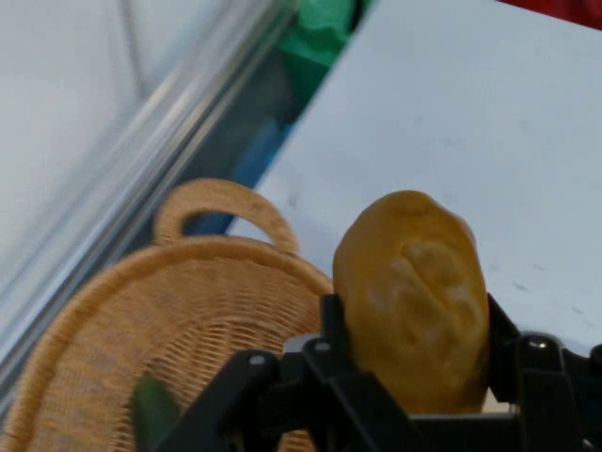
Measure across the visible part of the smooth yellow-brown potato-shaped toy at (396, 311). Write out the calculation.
Real span ≈ 3.9 cm
Edges: (346, 323), (486, 290)
Apparent span = √((486 - 346)² + (323 - 290)²) = 144 px
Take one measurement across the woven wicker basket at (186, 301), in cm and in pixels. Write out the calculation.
Real span ≈ 24.3 cm
Edges: (9, 413), (290, 231)
Apparent span = √((290 - 9)² + (413 - 231)²) = 335 px
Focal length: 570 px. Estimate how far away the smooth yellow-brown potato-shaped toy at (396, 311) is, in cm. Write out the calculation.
Distance from the camera = focal length × real span / apparent span = 570 × 3.9 / 144 = 15.4 cm
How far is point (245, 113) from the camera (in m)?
0.746
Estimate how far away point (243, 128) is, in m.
0.757
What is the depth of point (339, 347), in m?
0.134
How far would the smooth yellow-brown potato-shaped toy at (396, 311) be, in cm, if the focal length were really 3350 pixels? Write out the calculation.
Distance from the camera = focal length × real span / apparent span = 3350 × 3.9 / 144 = 90.7 cm
